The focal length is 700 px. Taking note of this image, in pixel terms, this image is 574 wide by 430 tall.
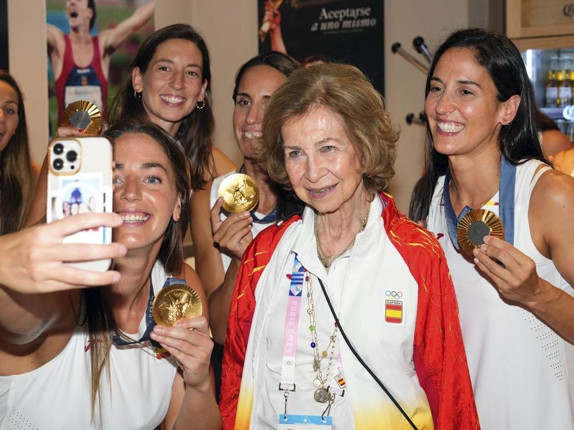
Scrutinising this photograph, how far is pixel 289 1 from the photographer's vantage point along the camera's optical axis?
26.0ft

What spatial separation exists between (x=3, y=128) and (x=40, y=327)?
3147mm

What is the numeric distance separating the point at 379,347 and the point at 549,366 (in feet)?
2.11

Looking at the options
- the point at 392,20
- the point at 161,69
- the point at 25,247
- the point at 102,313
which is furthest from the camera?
the point at 392,20

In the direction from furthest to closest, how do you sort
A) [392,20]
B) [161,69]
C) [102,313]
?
1. [392,20]
2. [161,69]
3. [102,313]

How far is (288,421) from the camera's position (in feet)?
7.13

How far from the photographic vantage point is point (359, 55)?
759 cm

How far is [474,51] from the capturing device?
2.44 metres

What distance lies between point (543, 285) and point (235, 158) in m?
5.62

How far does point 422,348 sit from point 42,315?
1.12m

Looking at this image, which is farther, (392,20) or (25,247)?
(392,20)

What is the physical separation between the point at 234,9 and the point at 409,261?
21.6 feet

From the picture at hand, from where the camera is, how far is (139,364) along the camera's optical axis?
2399 mm

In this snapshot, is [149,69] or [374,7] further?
[374,7]

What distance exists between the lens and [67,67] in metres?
6.57

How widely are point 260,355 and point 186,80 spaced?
1.59m

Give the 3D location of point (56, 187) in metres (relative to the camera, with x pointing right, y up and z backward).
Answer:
(-0.48, 0.06, -1.46)

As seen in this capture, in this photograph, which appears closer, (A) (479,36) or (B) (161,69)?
(A) (479,36)

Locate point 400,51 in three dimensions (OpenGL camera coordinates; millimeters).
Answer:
(1215, 1756, -7441)

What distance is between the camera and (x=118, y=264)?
2.44m

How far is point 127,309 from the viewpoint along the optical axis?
2.51 meters

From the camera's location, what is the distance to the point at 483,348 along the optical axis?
2365mm

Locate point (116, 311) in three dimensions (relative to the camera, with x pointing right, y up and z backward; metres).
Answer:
(-0.60, -0.34, -2.49)
